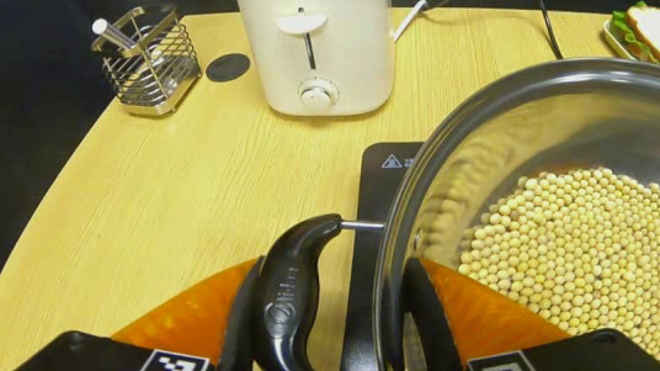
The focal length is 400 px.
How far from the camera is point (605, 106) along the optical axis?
0.18 meters

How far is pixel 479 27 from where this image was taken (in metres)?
0.41

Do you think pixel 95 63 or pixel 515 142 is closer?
pixel 515 142

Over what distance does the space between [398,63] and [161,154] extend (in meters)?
0.26

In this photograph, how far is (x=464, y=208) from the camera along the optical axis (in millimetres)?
197

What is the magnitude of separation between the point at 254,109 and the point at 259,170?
8.4cm

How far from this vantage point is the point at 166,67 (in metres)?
0.34

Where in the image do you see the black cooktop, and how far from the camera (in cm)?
(386, 169), 25.0 cm

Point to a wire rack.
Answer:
(147, 59)

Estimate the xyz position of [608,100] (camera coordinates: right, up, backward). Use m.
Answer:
(0.161, 0.046, -0.182)

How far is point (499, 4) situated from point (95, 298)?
635 mm

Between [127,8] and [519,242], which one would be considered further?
[127,8]

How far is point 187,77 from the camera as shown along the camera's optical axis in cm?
37.6

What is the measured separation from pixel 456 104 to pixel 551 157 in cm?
14.7

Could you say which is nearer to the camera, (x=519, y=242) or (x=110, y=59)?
(x=519, y=242)

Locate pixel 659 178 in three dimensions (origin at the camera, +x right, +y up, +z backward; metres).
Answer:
(0.211, -0.011, -0.192)

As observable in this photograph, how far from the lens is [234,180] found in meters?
0.31

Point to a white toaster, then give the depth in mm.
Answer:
[315,11], 245 mm

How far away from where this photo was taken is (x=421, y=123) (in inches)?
12.94

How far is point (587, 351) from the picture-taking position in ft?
0.23
